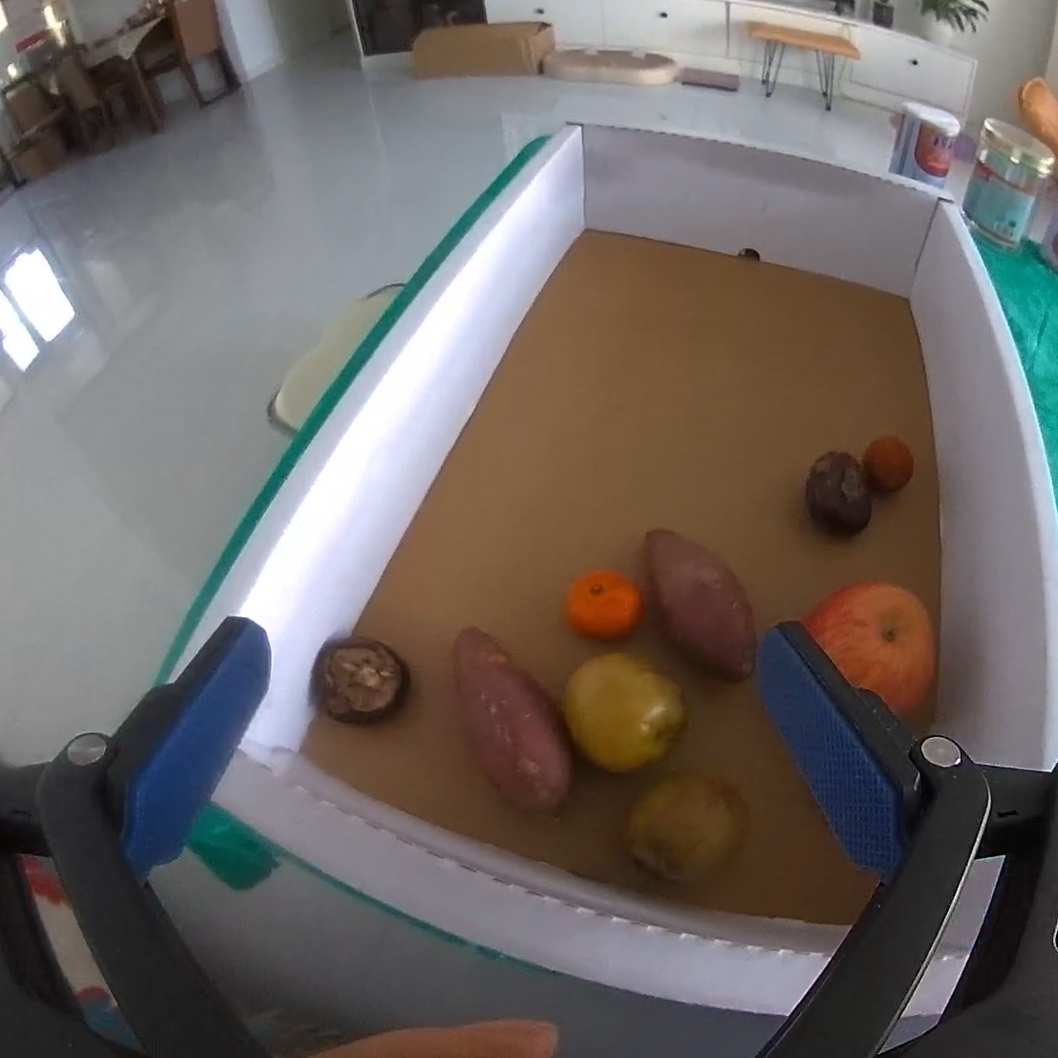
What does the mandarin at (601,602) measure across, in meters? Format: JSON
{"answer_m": 0.034}

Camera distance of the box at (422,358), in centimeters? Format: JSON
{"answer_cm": 26.8}

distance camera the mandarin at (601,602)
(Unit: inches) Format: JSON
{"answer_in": 9.6}

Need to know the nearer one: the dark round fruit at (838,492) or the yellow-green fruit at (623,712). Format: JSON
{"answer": "yellow-green fruit"}

